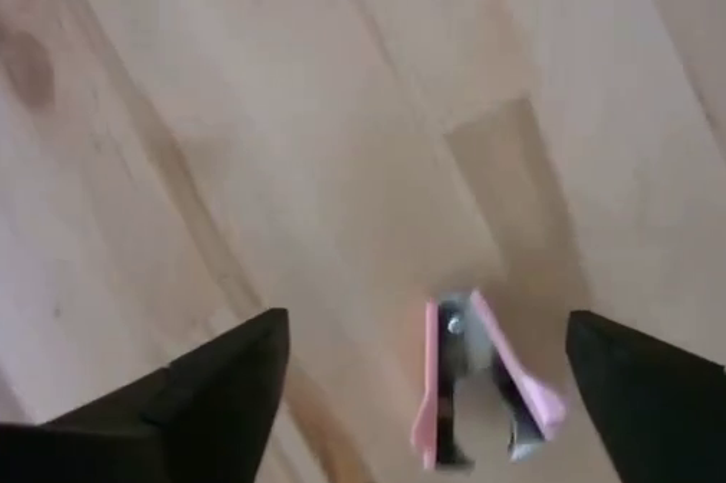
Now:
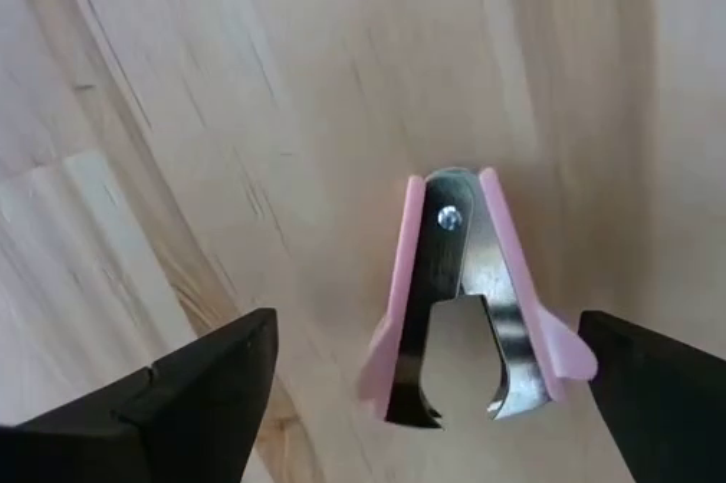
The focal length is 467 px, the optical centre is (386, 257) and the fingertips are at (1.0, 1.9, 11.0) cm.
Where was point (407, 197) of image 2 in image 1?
[425, 317]
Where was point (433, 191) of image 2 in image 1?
[442, 310]
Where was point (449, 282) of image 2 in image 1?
[463, 367]
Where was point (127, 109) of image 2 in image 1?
[247, 284]
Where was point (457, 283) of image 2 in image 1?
[469, 368]
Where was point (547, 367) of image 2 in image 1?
[538, 418]
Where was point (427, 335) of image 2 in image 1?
[454, 401]
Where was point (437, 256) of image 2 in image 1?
[452, 350]
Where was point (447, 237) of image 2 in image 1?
[456, 338]
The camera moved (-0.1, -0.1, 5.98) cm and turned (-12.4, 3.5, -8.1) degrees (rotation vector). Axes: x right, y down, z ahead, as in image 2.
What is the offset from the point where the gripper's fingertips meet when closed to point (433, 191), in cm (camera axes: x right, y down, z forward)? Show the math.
Same point in image 1: (442, 310)
Lens distortion: small, but the point shifts too little to triangulate reliably
Depth by eye ~ 9.9 cm
Right of the camera = (x - centre x) * depth / focal length = (433 - 386) * 9.9 / 467 = 1.0 cm
Down from the camera = (y - centre y) * depth / focal length = (191 - 257) * 9.9 / 467 = -1.4 cm
Offset = (right, down, depth) - fingertips = (1.0, -1.4, 9.9) - (1.0, 1.9, 11.0) = (0.0, -3.3, -1.1) cm
If I closed now, would that point be between the fingertips? no
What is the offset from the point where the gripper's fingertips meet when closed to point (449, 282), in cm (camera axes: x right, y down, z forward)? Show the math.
Same point in image 1: (463, 367)
Lens distortion: small
With the camera's turn undone = (463, 367) rotated by (12.4, -3.5, 8.1) degrees = (424, 271)
Parallax in x = 424 - 449 = -25 px
Pixels from centre = 424 - 386 = 38 px
Depth = (focal length * move right - pixels from centre * move ahead) / parallax = (467 * (-0.1) - 38 * 5.98) / (-25) = (-46.7 - 227.24) / (-25) = -273.94 / (-25) = 11.0 cm
Right of the camera = (x - centre x) * depth / focal length = (449 - 386) * 11.0 / 467 = 1.5 cm
Down from the camera = (y - centre y) * depth / focal length = (282 - 257) * 11.0 / 467 = 0.6 cm
Offset = (right, down, depth) - fingertips = (1.5, 0.6, 11.0) - (1.0, 1.9, 11.0) = (0.5, -1.3, 0.0) cm
If I closed now, would that point be between the fingertips? maybe
